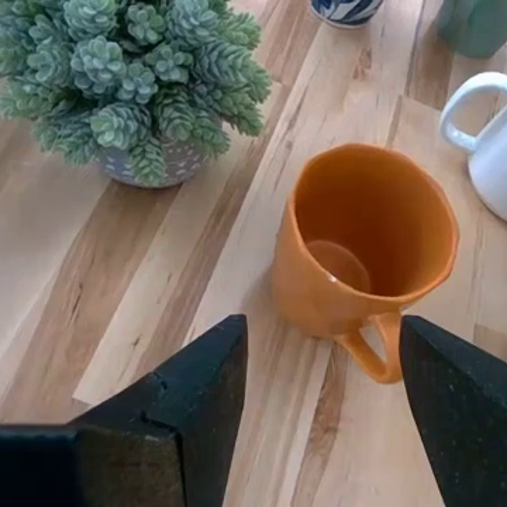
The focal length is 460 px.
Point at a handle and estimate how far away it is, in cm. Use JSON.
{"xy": [490, 79], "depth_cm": 31.5}
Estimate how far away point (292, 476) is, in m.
0.252
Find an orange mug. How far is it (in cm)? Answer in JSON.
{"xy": [368, 230], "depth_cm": 29.2}
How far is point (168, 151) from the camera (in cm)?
25.4
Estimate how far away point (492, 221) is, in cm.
36.4
